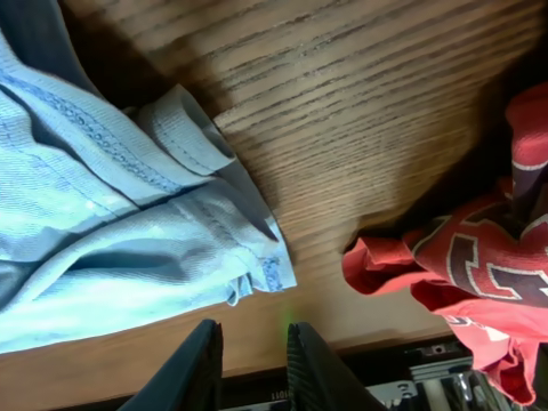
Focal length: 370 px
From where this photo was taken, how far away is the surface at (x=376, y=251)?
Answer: 17.3 cm
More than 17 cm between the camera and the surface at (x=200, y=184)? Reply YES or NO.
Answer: NO
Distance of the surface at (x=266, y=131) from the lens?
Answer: 12.8 cm
